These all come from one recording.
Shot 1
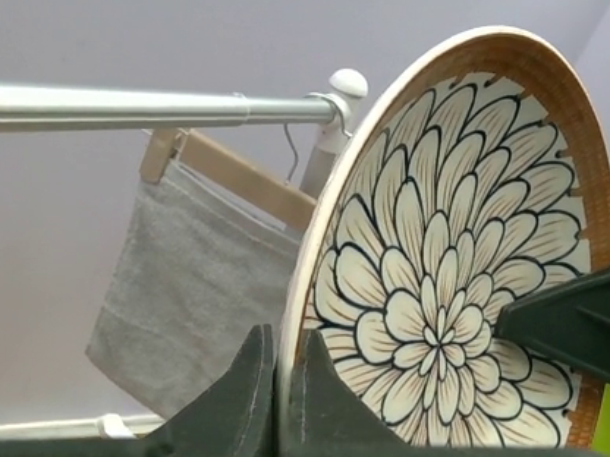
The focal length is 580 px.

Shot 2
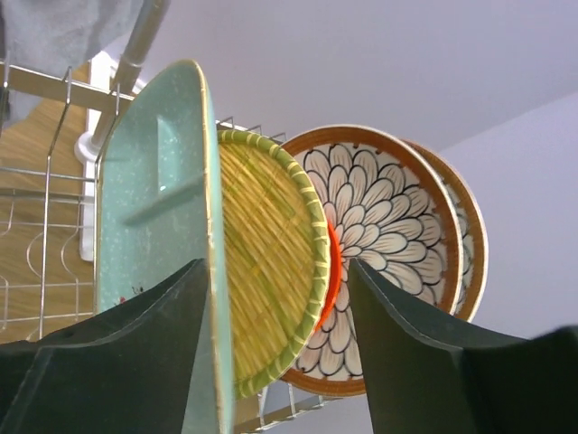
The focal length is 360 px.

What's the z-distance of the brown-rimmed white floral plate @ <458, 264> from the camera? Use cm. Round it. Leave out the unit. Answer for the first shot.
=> 22
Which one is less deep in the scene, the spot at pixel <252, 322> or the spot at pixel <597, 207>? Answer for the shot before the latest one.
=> spot at pixel <597, 207>
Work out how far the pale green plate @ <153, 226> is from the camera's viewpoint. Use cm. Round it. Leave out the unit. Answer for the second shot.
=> 23
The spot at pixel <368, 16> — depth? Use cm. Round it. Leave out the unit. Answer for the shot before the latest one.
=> 69
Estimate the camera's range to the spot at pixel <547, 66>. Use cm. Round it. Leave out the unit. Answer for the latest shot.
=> 51
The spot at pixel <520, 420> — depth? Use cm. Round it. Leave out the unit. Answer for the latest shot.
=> 4
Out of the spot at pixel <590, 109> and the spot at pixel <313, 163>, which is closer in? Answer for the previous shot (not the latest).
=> spot at pixel <590, 109>
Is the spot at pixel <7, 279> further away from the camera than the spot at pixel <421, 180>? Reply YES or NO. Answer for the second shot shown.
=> YES
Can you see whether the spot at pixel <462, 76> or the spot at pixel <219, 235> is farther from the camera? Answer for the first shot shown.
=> spot at pixel <219, 235>
